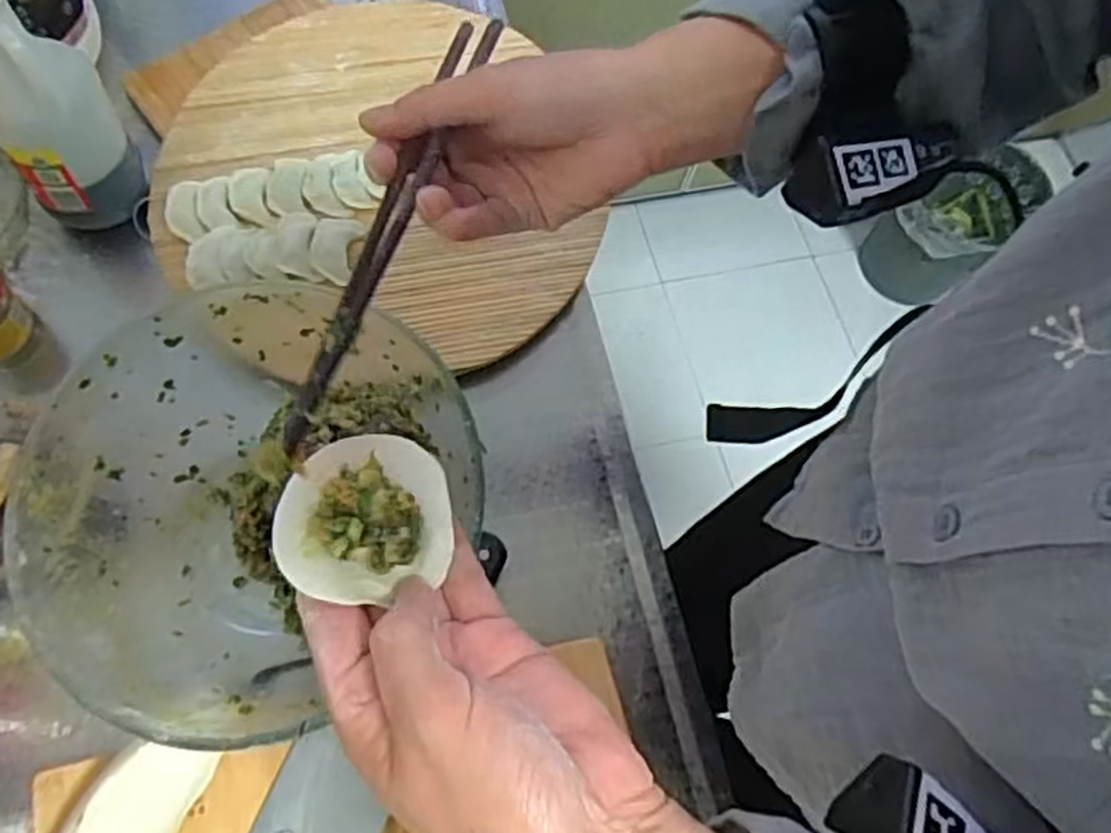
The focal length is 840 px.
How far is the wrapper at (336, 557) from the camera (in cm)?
29.8
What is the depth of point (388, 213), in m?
0.339
